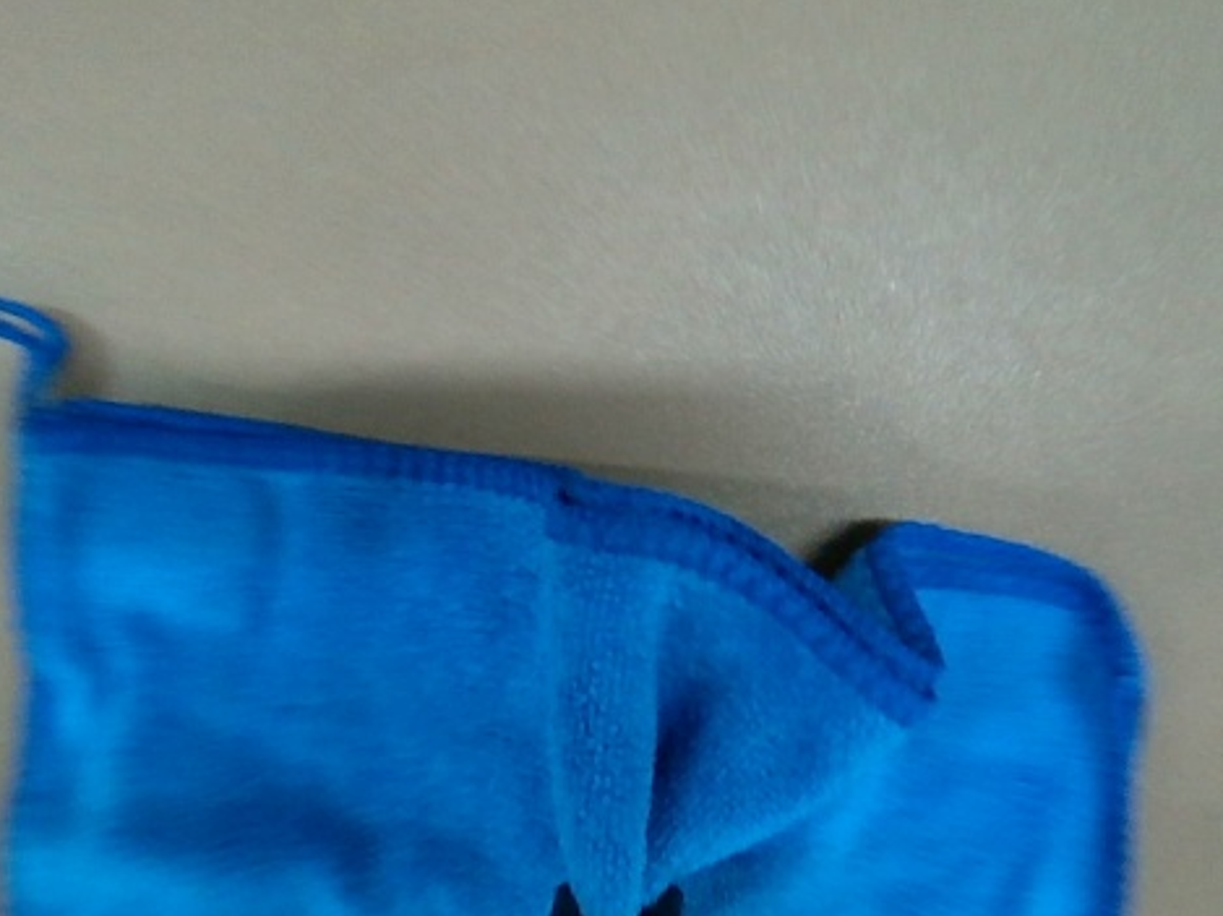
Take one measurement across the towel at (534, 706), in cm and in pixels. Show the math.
Actual span ≈ 20.1 cm
Edge pixels: (25, 714), (1141, 697)
Span in the image = √((1141 − 25)² + (714 − 697)²) = 1116 px
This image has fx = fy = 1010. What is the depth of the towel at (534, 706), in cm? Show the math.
Distance from the camera = focal length × actual span / span in the image = 1010 × 20.1 / 1116 = 18.2 cm
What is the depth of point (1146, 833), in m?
0.191
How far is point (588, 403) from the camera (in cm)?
17.4
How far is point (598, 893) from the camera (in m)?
0.144
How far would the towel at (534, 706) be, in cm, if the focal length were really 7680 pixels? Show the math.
Distance from the camera = focal length × actual span / span in the image = 7680 × 20.1 / 1116 = 138.3 cm
